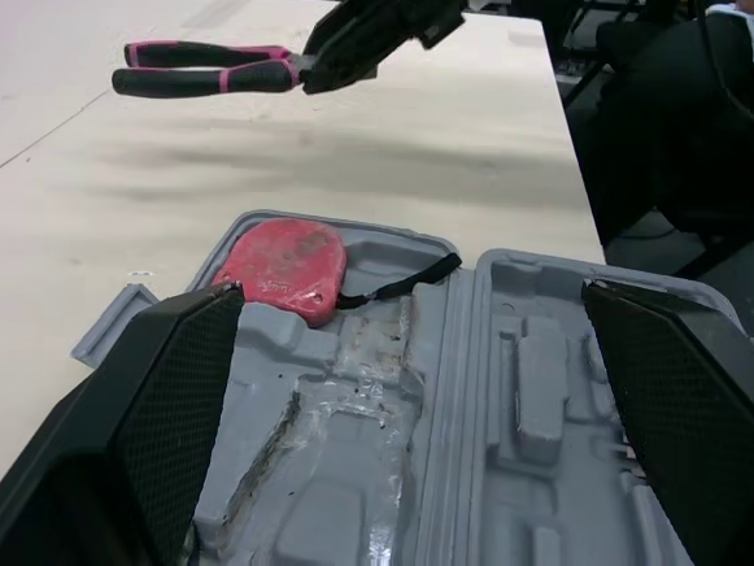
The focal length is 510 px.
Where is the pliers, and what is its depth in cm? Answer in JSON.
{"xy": [227, 69], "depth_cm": 29.0}
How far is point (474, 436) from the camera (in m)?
0.190
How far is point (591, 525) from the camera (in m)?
0.171
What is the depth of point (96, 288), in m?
0.271
